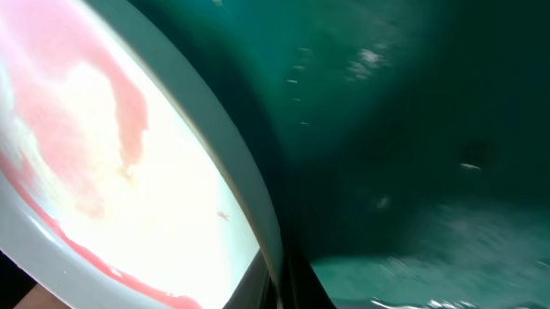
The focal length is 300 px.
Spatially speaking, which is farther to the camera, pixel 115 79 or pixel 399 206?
pixel 115 79

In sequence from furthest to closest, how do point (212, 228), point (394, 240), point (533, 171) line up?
point (212, 228) → point (394, 240) → point (533, 171)

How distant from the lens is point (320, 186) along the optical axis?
7.9 centimetres

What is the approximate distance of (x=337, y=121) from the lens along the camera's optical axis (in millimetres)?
68

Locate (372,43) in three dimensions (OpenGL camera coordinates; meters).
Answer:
(0.019, 0.021, -0.056)

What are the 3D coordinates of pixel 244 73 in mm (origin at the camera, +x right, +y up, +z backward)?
(-7, 20, -73)

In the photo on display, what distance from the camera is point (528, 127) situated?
5.2 cm

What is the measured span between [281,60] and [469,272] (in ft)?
0.225

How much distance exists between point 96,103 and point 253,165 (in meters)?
0.064

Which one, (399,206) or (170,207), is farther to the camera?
(170,207)

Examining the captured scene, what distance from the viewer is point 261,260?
3.12 inches

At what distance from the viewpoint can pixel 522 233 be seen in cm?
6.2

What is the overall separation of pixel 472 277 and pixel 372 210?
0.029m

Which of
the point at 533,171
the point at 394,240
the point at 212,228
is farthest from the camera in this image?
the point at 212,228

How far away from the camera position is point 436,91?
56 millimetres

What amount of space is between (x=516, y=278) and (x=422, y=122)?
0.147ft

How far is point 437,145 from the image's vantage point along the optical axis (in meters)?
0.061

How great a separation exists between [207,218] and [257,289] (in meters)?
0.051

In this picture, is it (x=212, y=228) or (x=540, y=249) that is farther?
(x=212, y=228)

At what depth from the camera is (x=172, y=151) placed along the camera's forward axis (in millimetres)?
102

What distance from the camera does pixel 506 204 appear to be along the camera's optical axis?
61 mm

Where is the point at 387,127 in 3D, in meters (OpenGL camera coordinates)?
(0.024, 0.006, -0.063)

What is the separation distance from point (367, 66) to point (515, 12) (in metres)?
0.024
